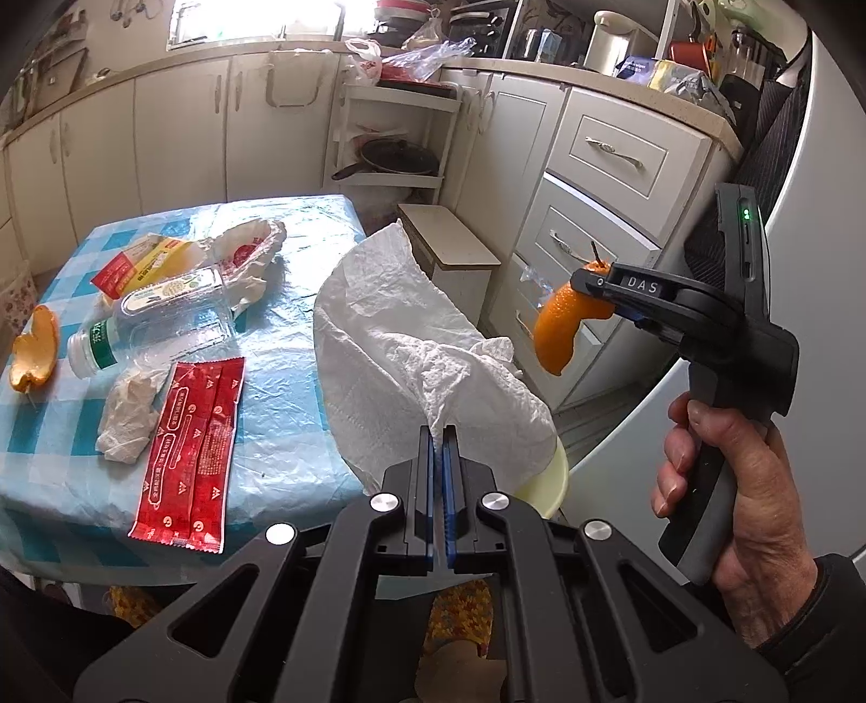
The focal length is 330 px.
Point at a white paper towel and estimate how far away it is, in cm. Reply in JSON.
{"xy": [422, 373], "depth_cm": 12.9}
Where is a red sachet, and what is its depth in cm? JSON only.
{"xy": [190, 455], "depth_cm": 16.7}
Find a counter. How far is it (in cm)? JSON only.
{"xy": [282, 433], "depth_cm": 20.2}
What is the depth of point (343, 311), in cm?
15.2
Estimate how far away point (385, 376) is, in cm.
13.4
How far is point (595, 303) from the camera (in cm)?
21.9
